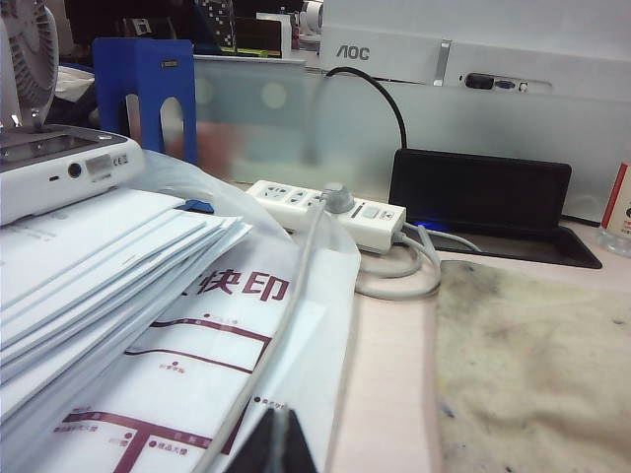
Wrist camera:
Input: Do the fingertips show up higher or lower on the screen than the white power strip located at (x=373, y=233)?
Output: lower
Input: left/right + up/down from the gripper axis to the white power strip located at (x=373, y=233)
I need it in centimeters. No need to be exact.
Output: right by 6 centimetres, down by 15 centimetres
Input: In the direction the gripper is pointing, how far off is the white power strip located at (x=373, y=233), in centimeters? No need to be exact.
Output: about 37 centimetres
